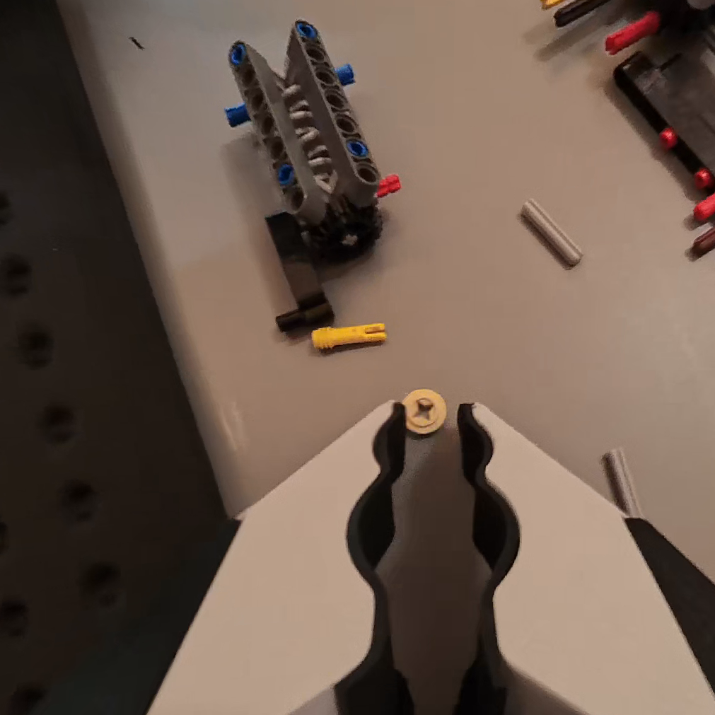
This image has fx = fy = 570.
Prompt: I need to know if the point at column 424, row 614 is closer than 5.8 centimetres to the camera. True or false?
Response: false

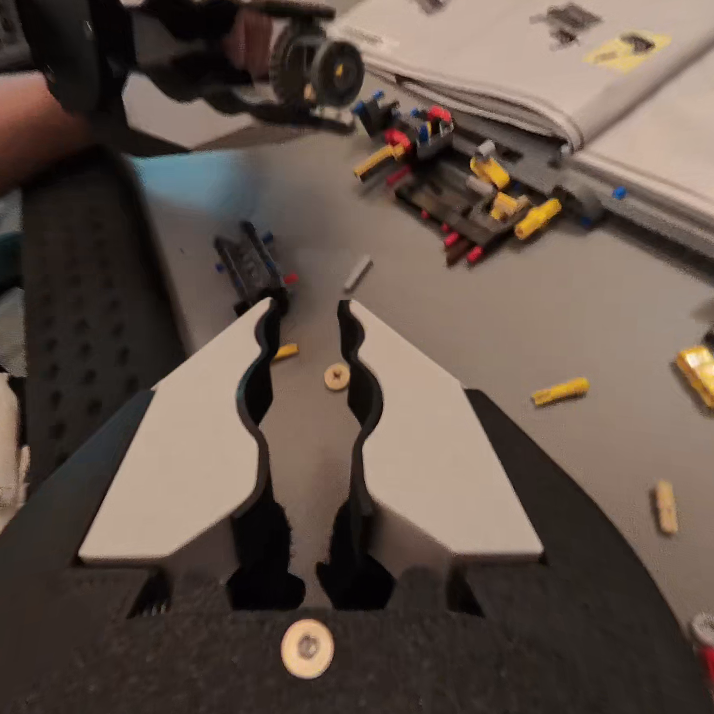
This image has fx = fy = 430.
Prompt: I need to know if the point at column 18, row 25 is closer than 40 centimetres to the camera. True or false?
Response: true

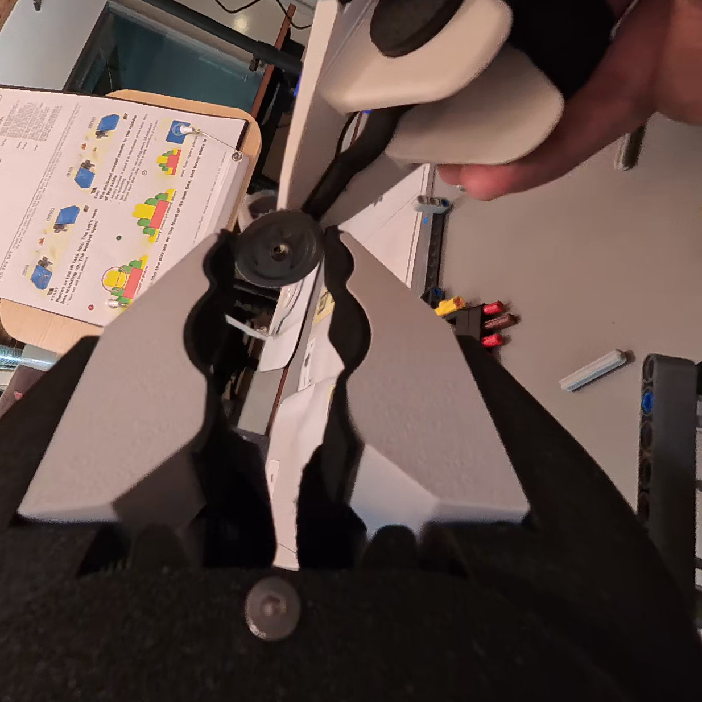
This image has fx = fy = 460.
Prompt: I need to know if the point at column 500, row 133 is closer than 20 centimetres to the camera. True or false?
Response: true

